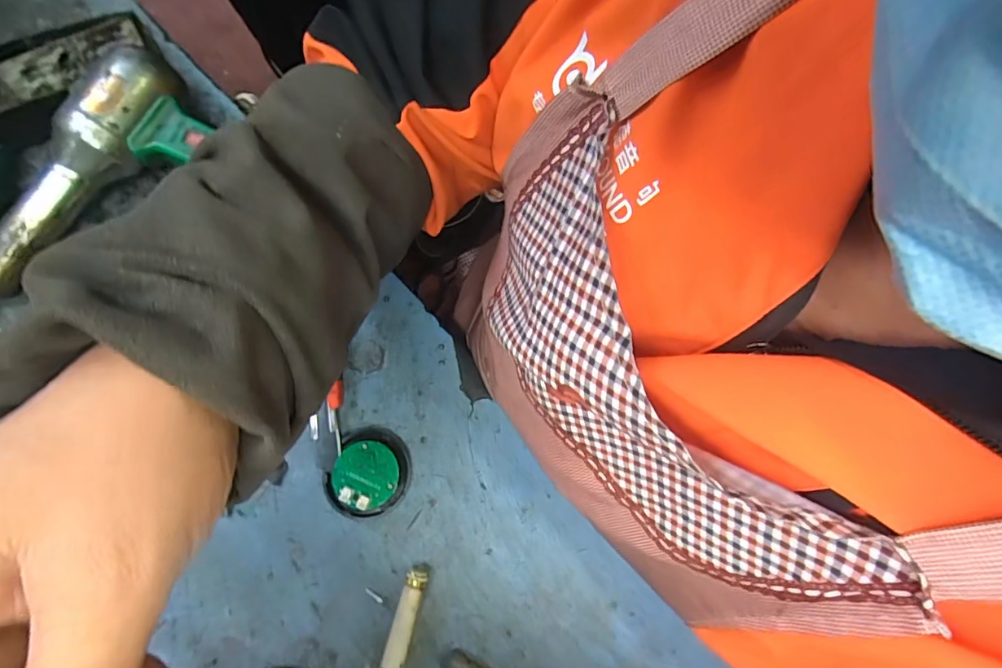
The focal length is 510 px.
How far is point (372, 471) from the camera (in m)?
0.342
